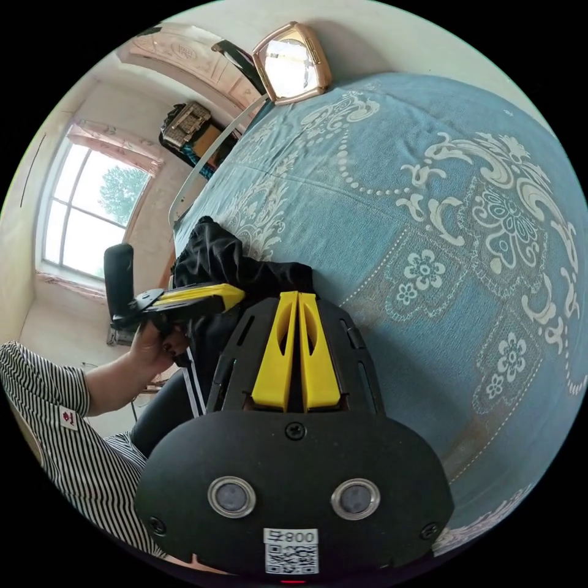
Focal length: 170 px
Prompt: How far back from point x=399, y=288 is point x=218, y=245 along the optical axis?
Response: approx. 5.6 in

Prompt: How far back from point x=237, y=262 is point x=171, y=250 along the optical axis?
Response: approx. 99.8 in

Prompt: How far back from point x=275, y=247 is point x=217, y=226 along the optical axis?
Response: approx. 3.4 in

Prompt: Please tell me the depth of point x=168, y=168 as seen from the camera.
Response: approx. 71.6 in

Prompt: What's the straight distance from point x=218, y=245 over to point x=171, y=250?
Response: approx. 138.5 in

